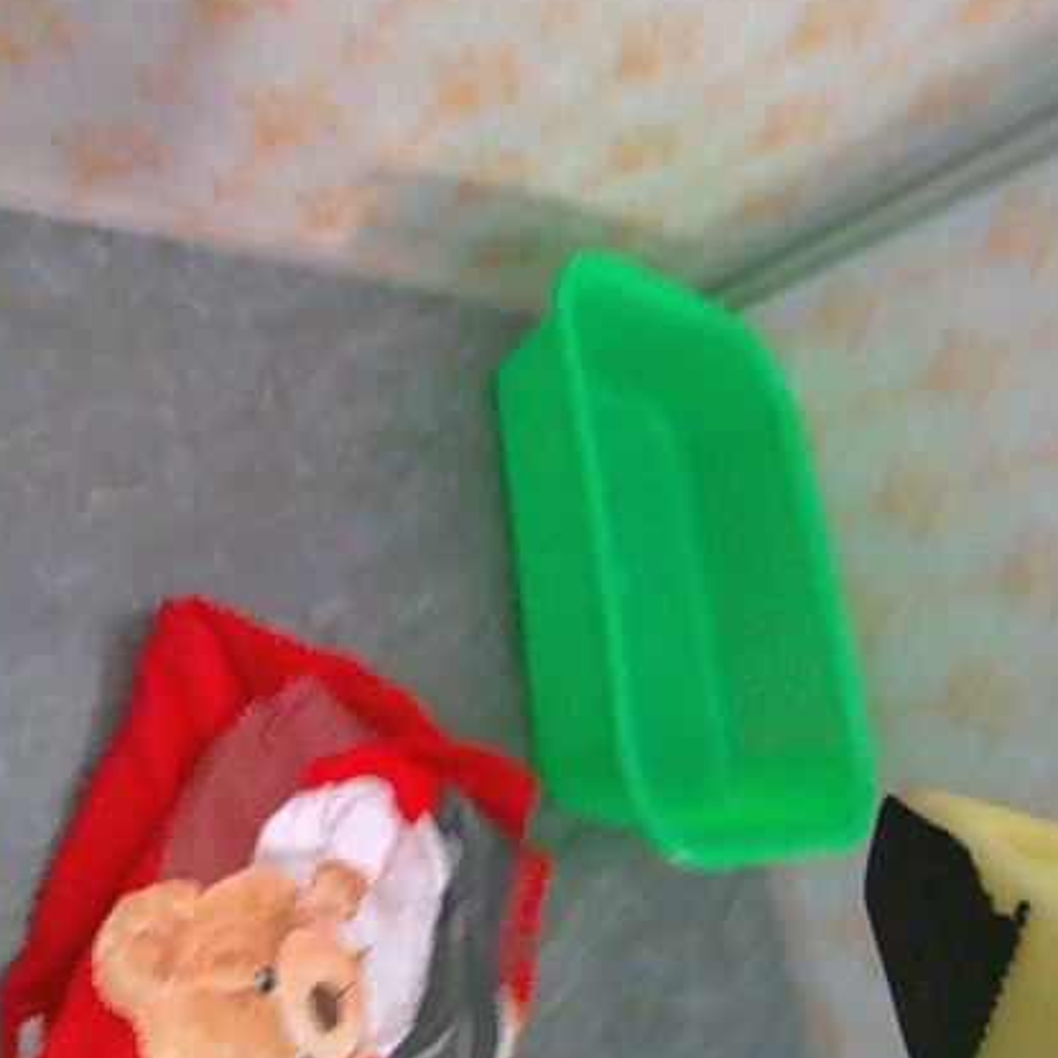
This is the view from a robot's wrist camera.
Pushing the green basket at (x=699, y=707) to the red cloth at (x=210, y=661) moves it, in depth from the camera, closer
Compared with the white cloth at (x=347, y=822), the green basket at (x=699, y=707) sits to the right in the photo.
For the red cloth at (x=210, y=661) versus the white cloth at (x=347, y=822) in the camera frame, the vertical direction is up.
Carrying the red cloth at (x=210, y=661) to the green basket at (x=699, y=707) means a horizontal move to the right in the frame.
Judged by distance to the camera, the white cloth at (x=347, y=822) versus the green basket at (x=699, y=707) is closer.
